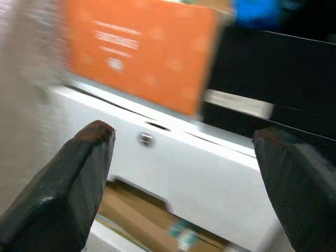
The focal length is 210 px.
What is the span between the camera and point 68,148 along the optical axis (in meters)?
0.069

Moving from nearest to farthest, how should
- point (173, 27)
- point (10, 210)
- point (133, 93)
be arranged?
point (10, 210) → point (173, 27) → point (133, 93)

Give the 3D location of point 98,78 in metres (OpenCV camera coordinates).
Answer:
(-0.118, -0.081, 0.364)

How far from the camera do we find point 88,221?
0.238 feet

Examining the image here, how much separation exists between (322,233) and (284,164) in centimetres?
2.2

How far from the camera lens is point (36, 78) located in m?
0.343

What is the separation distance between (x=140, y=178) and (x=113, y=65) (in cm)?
19.9

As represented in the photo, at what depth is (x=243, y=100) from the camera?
27.0cm

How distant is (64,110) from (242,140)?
31.6 cm

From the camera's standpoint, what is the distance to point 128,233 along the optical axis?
0.494 metres

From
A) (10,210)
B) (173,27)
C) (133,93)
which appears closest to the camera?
(10,210)

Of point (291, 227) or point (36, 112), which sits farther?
point (36, 112)

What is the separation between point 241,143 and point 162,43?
18.0cm

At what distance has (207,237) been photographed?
1.498 ft

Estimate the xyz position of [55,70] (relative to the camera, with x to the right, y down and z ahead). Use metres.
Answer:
(-0.192, -0.094, 0.366)

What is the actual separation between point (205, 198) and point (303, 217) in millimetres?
289

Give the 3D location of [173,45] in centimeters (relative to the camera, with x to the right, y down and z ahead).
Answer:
(0.8, -10.9, 29.3)

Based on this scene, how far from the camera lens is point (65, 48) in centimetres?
36.2

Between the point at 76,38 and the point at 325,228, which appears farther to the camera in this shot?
the point at 76,38

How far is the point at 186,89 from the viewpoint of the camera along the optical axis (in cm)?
30.4

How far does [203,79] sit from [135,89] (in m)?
0.115

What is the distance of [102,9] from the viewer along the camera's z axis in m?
0.319

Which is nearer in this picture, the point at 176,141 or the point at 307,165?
the point at 307,165
